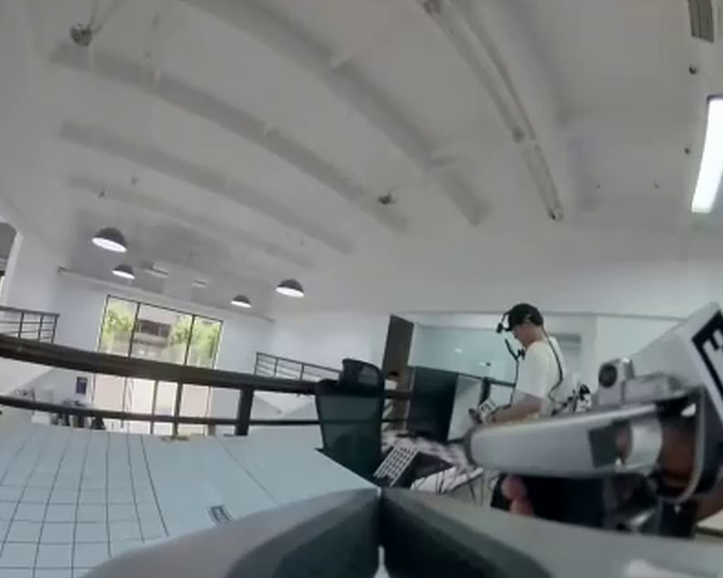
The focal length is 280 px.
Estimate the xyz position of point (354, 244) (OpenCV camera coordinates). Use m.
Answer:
(-0.137, -0.845, 5.265)

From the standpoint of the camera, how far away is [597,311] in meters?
2.56

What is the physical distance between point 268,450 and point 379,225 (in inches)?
156.66

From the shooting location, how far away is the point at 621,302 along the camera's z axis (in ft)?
7.98

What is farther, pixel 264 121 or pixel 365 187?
pixel 365 187

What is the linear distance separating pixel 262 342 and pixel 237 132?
168.39 inches

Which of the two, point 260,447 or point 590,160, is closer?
point 260,447

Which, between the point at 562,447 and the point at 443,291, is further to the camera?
the point at 443,291

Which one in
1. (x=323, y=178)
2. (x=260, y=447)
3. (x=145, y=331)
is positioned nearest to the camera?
(x=260, y=447)

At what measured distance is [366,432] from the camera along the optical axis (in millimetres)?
1434

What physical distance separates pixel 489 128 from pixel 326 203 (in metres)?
2.48

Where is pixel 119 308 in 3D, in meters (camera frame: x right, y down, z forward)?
(-4.881, 0.148, 4.652)

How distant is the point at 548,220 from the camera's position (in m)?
3.27

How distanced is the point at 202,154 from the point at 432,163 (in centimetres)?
282.7

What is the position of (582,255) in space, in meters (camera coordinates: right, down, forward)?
(2.656, -0.533, 2.866)

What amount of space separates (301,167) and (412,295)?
92.38 inches

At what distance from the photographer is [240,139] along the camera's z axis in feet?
10.07

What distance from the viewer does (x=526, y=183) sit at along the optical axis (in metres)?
2.86

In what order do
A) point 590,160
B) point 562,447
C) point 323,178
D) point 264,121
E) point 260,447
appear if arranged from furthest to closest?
point 323,178, point 264,121, point 590,160, point 260,447, point 562,447

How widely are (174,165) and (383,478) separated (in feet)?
14.28

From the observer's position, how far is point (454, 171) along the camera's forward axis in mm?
3096

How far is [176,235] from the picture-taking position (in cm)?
483.2

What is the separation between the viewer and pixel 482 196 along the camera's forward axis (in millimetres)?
3370
